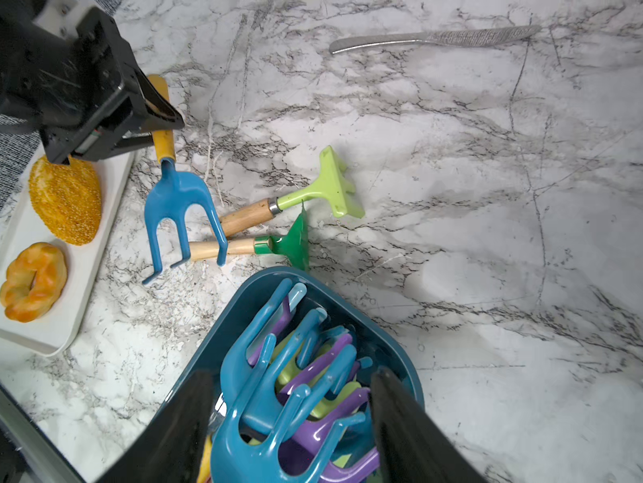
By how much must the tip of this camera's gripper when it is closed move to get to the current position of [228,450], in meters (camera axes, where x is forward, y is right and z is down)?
(0.088, -0.054, 0.087)

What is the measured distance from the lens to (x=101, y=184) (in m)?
0.388

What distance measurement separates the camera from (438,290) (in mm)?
269

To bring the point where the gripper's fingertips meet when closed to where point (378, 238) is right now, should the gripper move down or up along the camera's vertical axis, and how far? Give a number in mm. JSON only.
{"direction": "up", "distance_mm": 52}

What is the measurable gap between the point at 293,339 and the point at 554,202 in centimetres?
26.0

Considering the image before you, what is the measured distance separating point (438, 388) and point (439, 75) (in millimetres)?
308

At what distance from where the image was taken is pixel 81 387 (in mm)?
312

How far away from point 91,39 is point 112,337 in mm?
310

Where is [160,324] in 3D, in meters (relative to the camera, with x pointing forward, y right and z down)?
(0.313, -0.200, 0.095)

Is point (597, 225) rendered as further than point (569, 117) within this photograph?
No

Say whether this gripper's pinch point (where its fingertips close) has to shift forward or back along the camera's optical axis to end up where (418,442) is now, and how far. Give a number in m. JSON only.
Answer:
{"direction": "back", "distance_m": 0.027}

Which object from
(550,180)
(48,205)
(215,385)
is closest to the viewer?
(215,385)

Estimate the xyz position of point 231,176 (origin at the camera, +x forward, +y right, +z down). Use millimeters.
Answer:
(350, -123, -82)

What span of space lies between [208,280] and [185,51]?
383 mm

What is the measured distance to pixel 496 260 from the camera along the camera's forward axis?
26.6 centimetres

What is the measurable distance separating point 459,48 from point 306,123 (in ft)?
0.627

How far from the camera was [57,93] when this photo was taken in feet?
0.486

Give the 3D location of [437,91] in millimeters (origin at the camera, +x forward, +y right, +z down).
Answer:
(321, 130, -159)

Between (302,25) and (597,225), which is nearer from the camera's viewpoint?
(597,225)

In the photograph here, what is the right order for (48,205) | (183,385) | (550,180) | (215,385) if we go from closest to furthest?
(183,385), (215,385), (550,180), (48,205)

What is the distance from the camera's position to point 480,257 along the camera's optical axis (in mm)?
269

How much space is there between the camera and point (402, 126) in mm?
319

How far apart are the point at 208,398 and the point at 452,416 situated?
0.228 meters

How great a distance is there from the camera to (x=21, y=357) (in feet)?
1.119

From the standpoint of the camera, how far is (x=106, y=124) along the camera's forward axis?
0.572 feet

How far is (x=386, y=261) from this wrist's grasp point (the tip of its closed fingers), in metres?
0.205
